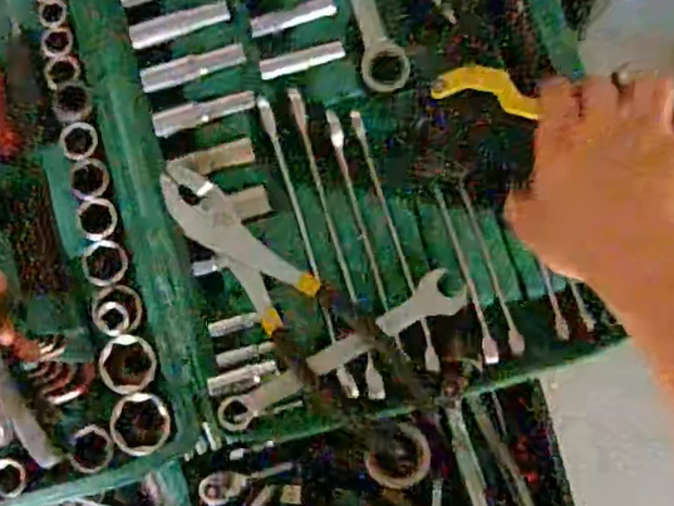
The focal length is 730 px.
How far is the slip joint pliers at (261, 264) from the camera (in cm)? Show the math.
Edge pixels: (174, 160), (426, 412)
Physical size across the line of sight ≈ 24.7 cm
Apparent size = √((426 - 174)² + (412 - 160)²) = 356 px
Depth = focal length · physical size / apparent size = 730 · 24.7 / 356 = 50.6 cm
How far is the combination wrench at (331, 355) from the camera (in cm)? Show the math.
Edge pixels: (229, 431), (443, 293)
Physical size across the line of sight ≈ 17.4 cm
Apparent size = √((443 - 229)² + (431 - 293)²) = 255 px
Depth = focal length · physical size / apparent size = 730 · 17.4 / 255 = 49.8 cm
